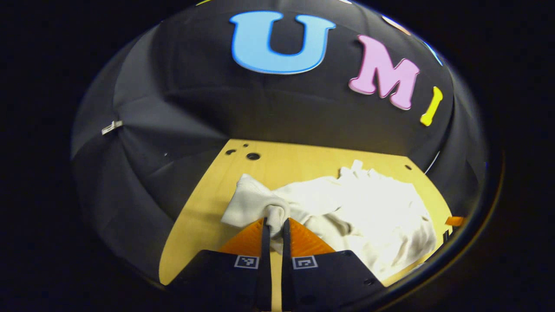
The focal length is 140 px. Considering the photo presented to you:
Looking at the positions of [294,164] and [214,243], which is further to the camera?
[294,164]

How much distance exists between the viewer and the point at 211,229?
0.851ft

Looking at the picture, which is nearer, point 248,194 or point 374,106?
point 248,194

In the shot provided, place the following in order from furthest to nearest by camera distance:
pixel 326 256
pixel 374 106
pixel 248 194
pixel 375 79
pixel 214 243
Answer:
1. pixel 374 106
2. pixel 375 79
3. pixel 214 243
4. pixel 248 194
5. pixel 326 256

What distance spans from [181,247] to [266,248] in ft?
0.928

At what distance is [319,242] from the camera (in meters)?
0.087

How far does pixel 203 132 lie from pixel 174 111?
17.2 cm

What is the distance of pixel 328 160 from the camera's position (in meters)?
0.525

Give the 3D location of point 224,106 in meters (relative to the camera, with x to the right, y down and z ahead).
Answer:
(-0.197, -0.226, 0.457)

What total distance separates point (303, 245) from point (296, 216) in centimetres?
16.1

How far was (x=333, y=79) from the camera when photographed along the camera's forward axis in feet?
1.187

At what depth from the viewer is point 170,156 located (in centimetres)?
46.3

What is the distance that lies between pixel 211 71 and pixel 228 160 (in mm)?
375

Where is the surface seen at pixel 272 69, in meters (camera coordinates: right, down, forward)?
(-0.013, -0.317, 0.348)

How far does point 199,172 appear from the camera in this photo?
0.544m

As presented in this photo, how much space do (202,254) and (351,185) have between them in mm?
437

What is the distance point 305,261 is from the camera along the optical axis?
63 mm

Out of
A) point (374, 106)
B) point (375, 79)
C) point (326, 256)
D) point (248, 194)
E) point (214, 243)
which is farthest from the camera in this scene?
point (374, 106)

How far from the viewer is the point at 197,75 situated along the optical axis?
34.2cm

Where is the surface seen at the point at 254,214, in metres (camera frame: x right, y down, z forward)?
(-0.027, 0.074, 0.153)

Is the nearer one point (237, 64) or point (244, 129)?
point (237, 64)

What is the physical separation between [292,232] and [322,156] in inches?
18.91

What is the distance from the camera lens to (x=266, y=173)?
0.441m
